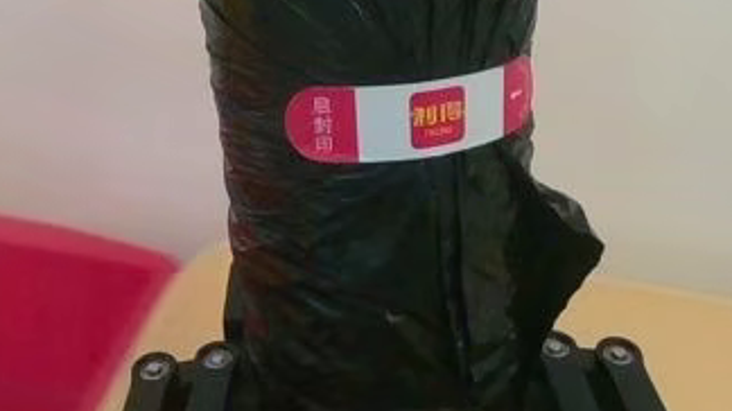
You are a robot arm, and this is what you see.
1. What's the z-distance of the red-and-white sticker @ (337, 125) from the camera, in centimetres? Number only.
11.0
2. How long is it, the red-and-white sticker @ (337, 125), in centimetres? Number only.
3.3
